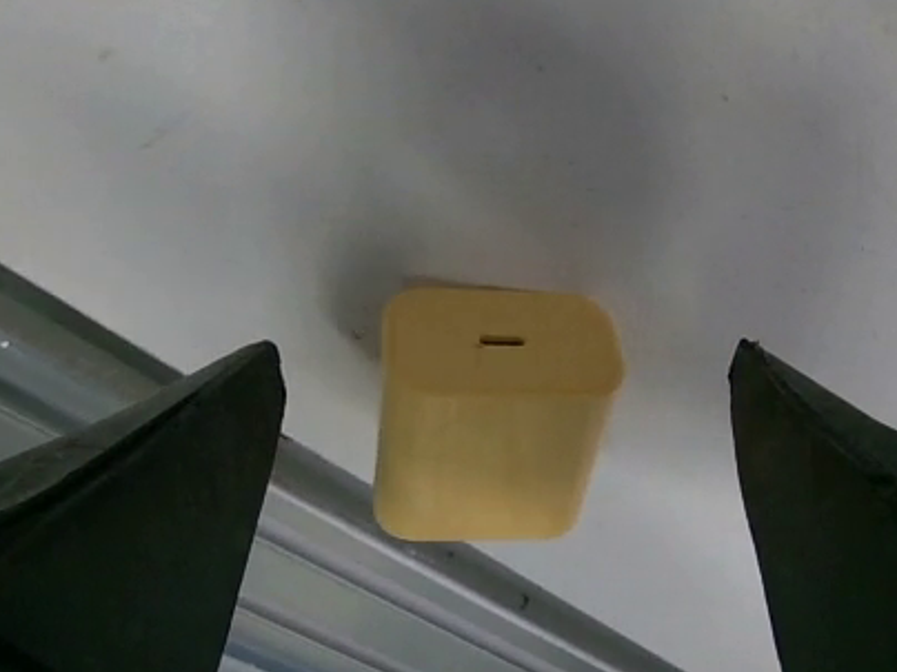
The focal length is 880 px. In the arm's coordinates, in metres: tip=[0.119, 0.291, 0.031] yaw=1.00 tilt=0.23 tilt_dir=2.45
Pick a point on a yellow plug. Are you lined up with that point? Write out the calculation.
Yellow plug: pixel (498, 415)
Going straight down, the gripper lands at: (501, 363)
Error right in the picture ~ 0.000 m
Error up in the picture ~ -0.007 m
Picture right, in the arm's axes = (cos(yaw), sin(yaw)) = (cos(1.00), sin(1.00)) = (0.540, 0.841)
Picture up, in the arm's axes = (-sin(yaw), cos(yaw)) = (-0.841, 0.540)
Move = error right * picture right + error up * picture up = 0.000 * (0.540, 0.841) + (-0.007) * (-0.841, 0.540) = (0.006, -0.004) m
New position = tip + move = (0.119, 0.291) + (0.006, -0.004) = (0.125, 0.287) m
Distance to move = sqrt(0.006**2 + (-0.004)**2) = 0.007 m
Lined up (within 0.02 m)? 0.007 < 0.02, so yes
